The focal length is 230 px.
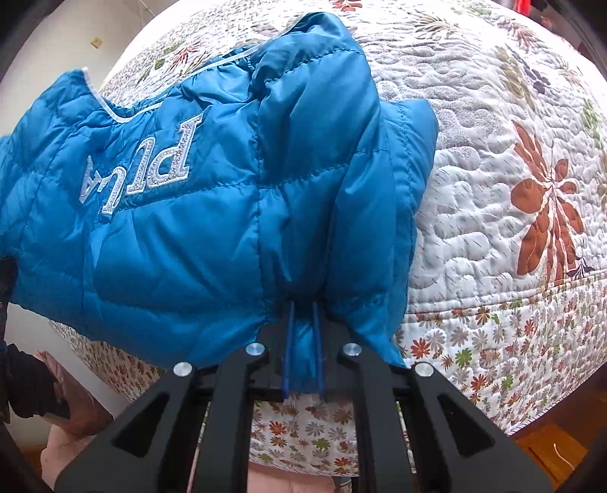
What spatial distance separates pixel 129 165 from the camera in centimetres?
13.3

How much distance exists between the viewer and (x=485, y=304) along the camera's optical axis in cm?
11.8

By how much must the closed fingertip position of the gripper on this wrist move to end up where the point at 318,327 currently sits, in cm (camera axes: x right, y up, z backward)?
(0.5, 0.4, 3.7)

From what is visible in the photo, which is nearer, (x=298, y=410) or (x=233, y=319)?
(x=233, y=319)

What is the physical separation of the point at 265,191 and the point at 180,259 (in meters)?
0.054

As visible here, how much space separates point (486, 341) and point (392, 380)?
10.7 centimetres

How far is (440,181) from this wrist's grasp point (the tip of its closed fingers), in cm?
12.3

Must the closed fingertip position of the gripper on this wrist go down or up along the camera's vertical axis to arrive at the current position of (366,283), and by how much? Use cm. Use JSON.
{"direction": "up", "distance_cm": 2.2}

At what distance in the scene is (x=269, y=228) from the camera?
101 millimetres

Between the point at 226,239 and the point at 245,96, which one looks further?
the point at 245,96

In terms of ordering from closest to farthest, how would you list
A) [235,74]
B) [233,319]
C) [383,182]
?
[383,182]
[233,319]
[235,74]

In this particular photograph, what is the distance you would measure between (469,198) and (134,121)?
0.287 meters

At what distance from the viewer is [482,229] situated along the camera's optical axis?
12.3cm

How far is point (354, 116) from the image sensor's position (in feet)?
0.289

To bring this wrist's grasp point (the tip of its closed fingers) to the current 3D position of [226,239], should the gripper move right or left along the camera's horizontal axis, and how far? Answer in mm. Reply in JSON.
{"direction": "left", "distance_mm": 36}

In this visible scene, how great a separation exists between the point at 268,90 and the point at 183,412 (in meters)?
0.144

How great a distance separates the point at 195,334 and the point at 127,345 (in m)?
0.072

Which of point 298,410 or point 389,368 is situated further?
point 298,410

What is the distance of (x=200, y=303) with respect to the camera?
0.350 ft

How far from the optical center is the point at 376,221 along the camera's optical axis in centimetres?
8.8

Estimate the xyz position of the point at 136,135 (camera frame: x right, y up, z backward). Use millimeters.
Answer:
(-142, 97, -143)

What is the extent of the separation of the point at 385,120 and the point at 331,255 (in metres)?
0.070

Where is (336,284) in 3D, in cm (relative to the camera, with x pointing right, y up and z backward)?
(1.4, -1.5, -9.9)

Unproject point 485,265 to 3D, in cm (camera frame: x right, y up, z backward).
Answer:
(12.1, -1.1, -12.0)

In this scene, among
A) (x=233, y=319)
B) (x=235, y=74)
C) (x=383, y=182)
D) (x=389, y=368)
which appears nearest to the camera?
(x=389, y=368)

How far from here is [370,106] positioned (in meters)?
0.088

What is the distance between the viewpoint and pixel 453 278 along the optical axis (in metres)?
0.125
